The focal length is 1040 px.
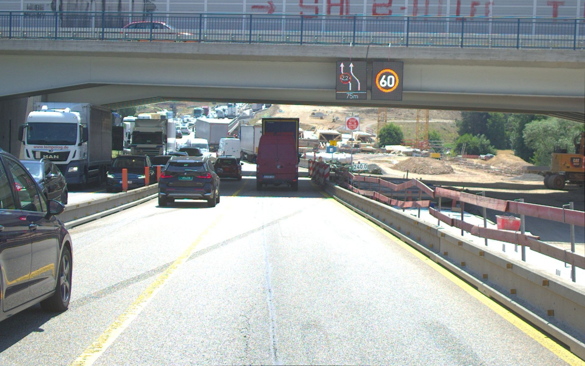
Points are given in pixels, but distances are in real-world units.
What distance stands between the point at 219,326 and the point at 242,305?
1288 mm

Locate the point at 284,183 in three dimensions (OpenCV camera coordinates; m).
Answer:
(-0.27, 0.20, 49.08)

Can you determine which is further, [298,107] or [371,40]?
[298,107]

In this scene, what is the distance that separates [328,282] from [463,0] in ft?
151

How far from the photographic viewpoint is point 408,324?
9.92 metres

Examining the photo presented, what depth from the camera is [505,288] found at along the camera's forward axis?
38.4 feet

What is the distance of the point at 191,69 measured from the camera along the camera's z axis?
48.5 m

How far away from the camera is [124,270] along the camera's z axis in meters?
14.4

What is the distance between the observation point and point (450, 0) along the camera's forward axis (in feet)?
187

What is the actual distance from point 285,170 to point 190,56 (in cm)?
673

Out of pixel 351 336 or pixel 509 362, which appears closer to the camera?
pixel 509 362

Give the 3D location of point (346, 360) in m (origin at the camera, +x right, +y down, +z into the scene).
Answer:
(0.44, 1.41, 8.17)

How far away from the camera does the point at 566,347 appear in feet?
28.8

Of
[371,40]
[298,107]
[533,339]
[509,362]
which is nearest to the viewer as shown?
[509,362]

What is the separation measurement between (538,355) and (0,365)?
421cm

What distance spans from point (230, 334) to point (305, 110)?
62.2 metres

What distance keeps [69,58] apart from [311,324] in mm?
42044

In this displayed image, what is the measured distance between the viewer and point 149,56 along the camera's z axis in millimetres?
48522

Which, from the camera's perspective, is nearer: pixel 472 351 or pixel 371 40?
pixel 472 351

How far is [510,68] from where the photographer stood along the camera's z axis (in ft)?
148

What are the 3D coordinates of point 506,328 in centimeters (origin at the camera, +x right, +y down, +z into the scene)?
(203, 139, 981)

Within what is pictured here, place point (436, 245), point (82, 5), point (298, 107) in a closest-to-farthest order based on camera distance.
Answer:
point (436, 245) → point (82, 5) → point (298, 107)

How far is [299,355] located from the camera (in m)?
8.36
